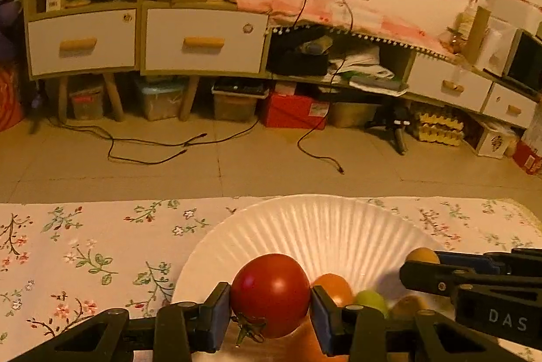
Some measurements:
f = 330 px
In top-left-origin pixel coordinates, would checking whether the y of the red tomato at pixel (271, 287) is below the y of the orange tomato at pixel (305, 358) numerically return true?

yes

Would a person facing the camera need to reach to their right to get the white plate at pixel (356, 240)?

no

